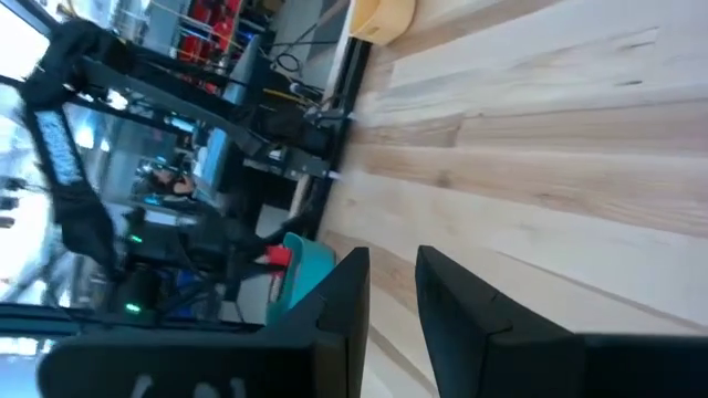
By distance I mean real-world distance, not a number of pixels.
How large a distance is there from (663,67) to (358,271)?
256 millimetres

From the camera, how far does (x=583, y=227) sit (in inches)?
9.52

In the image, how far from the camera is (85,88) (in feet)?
1.666

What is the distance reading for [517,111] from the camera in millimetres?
316

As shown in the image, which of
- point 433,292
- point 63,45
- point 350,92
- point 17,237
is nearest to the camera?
point 433,292

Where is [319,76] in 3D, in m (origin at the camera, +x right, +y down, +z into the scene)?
(-0.391, -1.262, 3.611)

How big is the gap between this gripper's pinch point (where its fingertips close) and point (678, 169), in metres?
0.201

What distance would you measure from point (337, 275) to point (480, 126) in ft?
1.015

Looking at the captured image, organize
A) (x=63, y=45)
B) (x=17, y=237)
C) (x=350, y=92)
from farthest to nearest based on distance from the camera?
(x=17, y=237), (x=350, y=92), (x=63, y=45)

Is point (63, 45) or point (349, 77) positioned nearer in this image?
point (63, 45)

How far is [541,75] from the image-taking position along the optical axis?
0.303 meters

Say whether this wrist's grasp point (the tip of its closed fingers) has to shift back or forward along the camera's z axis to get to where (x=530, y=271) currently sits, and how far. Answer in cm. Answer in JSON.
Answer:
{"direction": "forward", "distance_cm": 15.9}

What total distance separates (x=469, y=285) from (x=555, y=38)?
30.6 centimetres

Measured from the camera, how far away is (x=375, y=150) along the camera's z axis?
52.7 centimetres

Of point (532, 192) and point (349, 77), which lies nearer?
point (532, 192)

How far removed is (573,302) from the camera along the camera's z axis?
0.773 ft

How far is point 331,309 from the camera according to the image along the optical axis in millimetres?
67

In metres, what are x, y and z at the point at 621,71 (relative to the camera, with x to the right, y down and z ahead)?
(0.182, -0.090, 0.245)

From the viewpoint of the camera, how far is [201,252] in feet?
1.521

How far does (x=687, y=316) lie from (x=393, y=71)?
0.453 metres

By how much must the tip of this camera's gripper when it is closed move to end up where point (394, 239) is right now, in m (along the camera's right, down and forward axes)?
(0.033, 0.026, 0.322)

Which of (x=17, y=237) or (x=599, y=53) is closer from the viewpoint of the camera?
(x=599, y=53)

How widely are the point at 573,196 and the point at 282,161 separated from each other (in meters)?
0.477

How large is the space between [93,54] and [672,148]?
0.614 m

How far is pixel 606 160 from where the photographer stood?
0.239 metres

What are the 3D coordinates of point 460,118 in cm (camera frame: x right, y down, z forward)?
(10.9, -8.8, 38.0)

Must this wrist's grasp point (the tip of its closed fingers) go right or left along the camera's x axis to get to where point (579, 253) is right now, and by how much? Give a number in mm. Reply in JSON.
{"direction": "right", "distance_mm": 139}
